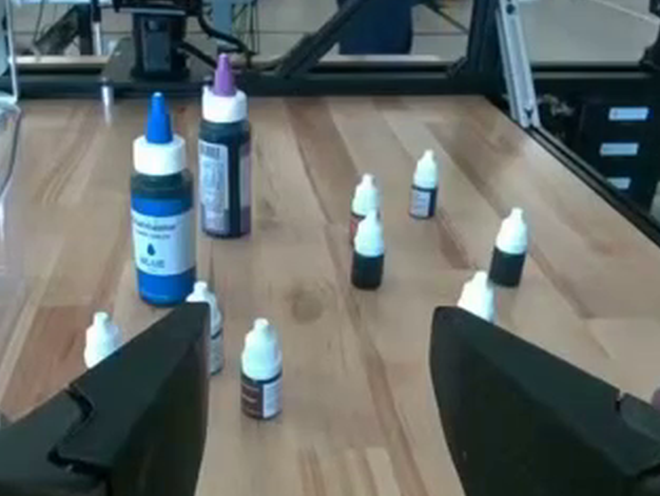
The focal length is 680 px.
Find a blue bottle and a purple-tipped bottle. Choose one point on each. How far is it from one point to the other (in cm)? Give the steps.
Blue bottle: pixel (161, 182), depth ≈ 36.1 cm
Purple-tipped bottle: pixel (226, 131), depth ≈ 43.5 cm
Offset across the image ≈ 4.7 cm
Depth offset = 43.5 - 36.1 = 7.4 cm
Straight-line distance = sqrt(offset across the image^2 + depth offset^2) = sqrt(4.7^2 + 7.4^2) = 8.8 cm
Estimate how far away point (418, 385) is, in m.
0.331
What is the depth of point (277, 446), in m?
0.295
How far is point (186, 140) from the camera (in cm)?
63.0
